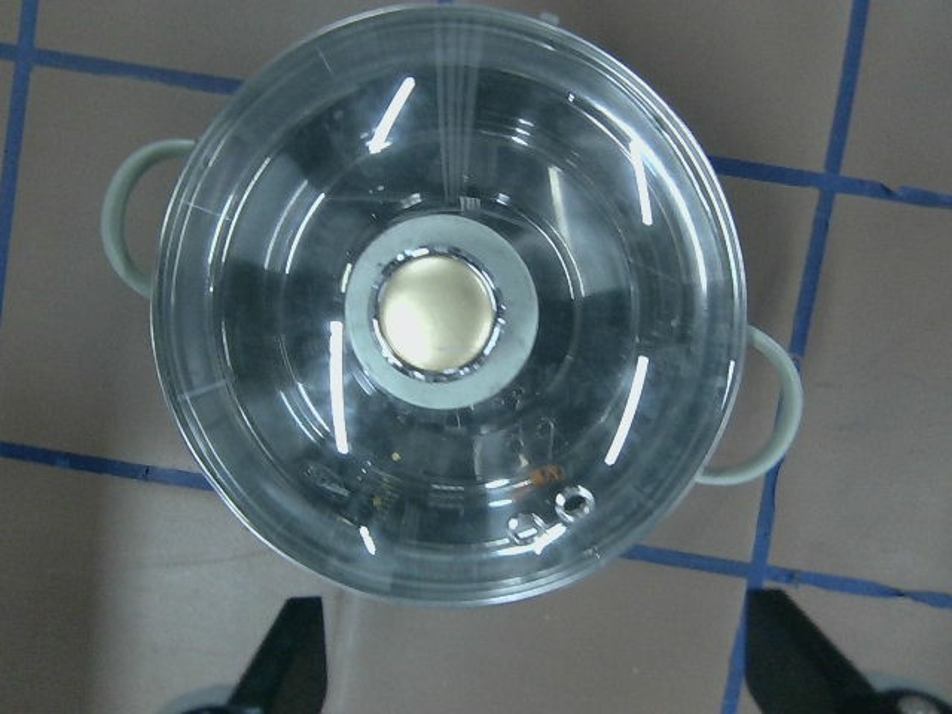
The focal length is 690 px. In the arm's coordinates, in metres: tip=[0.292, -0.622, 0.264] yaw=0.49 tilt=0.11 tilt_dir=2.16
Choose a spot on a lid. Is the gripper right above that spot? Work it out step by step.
Lid: pixel (448, 304)
Going straight down, the gripper lands at: (505, 449)
Gap right in the image ~ -0.020 m
Gap up in the image ~ 0.074 m
Image right, in the arm's axes = (cos(yaw), sin(yaw)) = (cos(0.49), sin(0.49)) = (0.882, 0.471)
Image up, in the arm's axes = (-sin(yaw), cos(yaw)) = (-0.471, 0.882)
Move = gap right * image right + gap up * image up = -0.020 * (0.882, 0.471) + 0.074 * (-0.471, 0.882) = (-0.052, 0.056) m
Goal = tip + move = (0.292, -0.622) + (-0.052, 0.056) = (0.240, -0.566) m
Length of the move = sqrt((-0.052)**2 + 0.056**2) = 0.076 m
Lined up (within 0.02 m)? 0.076 >= 0.02, so no
